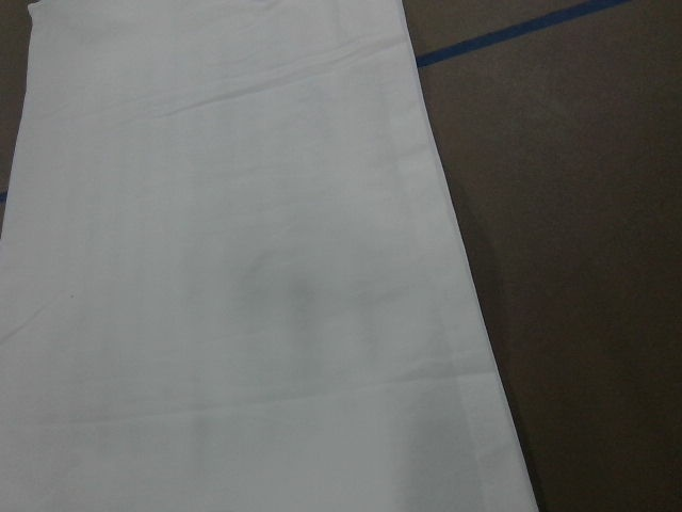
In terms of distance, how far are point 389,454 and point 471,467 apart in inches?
1.66

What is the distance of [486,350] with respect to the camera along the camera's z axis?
0.27 metres

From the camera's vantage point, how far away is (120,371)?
325mm

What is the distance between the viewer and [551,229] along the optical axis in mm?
279

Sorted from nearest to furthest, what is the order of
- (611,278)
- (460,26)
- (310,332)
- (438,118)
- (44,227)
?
1. (611,278)
2. (310,332)
3. (438,118)
4. (460,26)
5. (44,227)

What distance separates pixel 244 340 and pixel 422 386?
0.371 feet

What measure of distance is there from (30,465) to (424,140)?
0.33m

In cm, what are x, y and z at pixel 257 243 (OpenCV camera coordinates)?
(-5.7, -0.7, 32.9)

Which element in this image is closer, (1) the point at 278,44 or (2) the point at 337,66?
(2) the point at 337,66

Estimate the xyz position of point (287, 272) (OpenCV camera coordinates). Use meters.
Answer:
(-0.035, 0.012, 0.316)

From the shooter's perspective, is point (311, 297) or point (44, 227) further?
point (44, 227)

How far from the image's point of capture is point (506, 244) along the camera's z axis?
0.28 m

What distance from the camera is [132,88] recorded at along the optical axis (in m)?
0.42

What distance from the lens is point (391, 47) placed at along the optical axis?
1.174 ft

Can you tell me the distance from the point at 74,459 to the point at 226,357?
0.387ft

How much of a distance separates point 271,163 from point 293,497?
0.21 meters

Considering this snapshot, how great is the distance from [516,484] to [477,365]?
0.195 feet

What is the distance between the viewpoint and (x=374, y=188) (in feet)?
1.04

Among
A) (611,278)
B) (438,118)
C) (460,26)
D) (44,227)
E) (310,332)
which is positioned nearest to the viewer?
(611,278)

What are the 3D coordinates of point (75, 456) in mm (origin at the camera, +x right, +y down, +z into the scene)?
(-170, 128, 312)

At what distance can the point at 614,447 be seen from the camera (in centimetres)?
23.4

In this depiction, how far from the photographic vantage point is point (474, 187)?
11.85 inches

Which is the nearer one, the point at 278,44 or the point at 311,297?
the point at 311,297
